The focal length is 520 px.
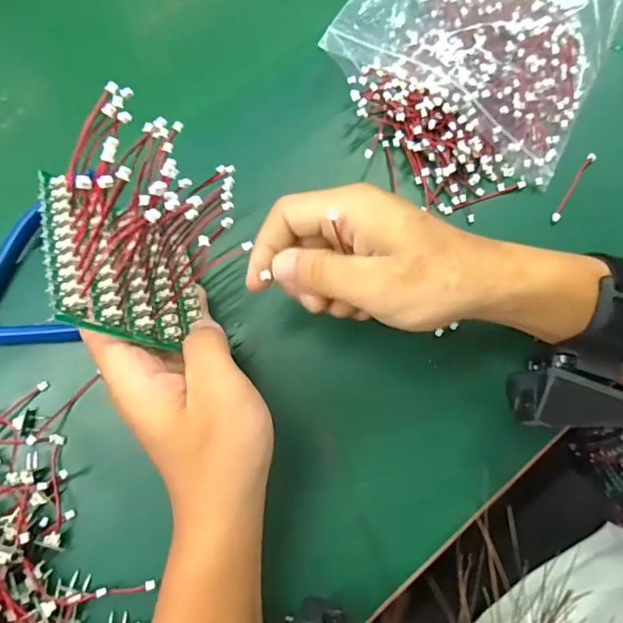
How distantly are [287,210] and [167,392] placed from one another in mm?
101

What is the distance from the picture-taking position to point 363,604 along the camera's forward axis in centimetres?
29.2

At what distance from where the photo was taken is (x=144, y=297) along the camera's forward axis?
0.257 meters

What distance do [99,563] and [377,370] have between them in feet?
0.636

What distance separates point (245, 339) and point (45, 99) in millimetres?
842

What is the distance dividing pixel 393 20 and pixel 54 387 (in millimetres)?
326

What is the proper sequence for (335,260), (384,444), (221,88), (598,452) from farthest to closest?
(221,88) > (598,452) > (384,444) > (335,260)

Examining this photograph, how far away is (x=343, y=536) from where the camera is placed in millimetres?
303

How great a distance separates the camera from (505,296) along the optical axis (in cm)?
23.8

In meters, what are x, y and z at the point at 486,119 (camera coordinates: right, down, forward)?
(0.113, -0.121, 0.326)

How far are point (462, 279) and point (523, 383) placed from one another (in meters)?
0.072

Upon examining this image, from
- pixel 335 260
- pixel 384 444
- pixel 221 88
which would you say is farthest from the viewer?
pixel 221 88

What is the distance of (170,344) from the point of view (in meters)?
0.265

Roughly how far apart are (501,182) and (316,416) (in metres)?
0.196

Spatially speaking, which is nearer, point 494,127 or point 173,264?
point 173,264

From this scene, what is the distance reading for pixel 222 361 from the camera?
9.61 inches

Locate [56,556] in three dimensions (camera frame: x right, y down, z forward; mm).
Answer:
(-139, 136, 292)

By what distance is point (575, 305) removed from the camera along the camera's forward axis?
0.241 m

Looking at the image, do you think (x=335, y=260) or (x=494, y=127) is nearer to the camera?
(x=335, y=260)

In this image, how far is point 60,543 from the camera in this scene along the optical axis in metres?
0.293

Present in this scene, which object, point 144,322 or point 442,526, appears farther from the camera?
point 442,526

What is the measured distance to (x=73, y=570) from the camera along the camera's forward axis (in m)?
0.292

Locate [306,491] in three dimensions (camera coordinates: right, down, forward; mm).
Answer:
(-1, 108, 306)
